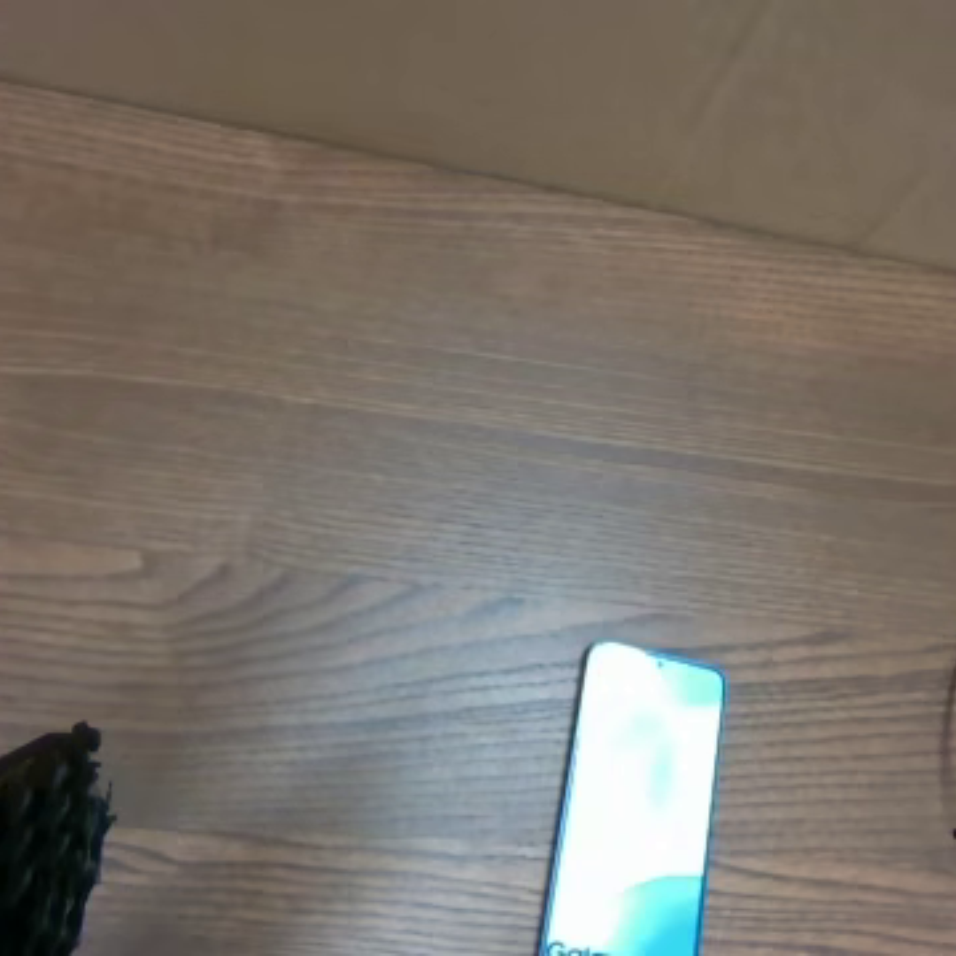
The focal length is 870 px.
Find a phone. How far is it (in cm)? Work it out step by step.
Location: (628, 893)
Edges: (563, 796), (710, 818)
Size in the image = sqrt((710 - 563)^2 + (818 - 796)^2) = 149 px
Real size: about 7.5 cm
Depth = focal length * real size / size in the image = 870 * 7.5 / 149 = 43.8 cm
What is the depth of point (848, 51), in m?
0.424
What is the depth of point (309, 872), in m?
0.386
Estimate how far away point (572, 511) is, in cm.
46.9
